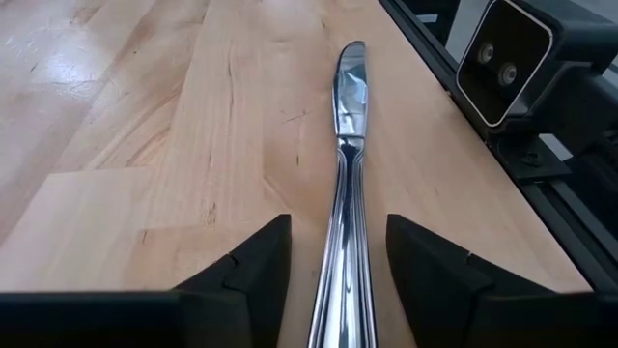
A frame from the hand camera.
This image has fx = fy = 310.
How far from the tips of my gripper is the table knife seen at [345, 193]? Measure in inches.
0.7
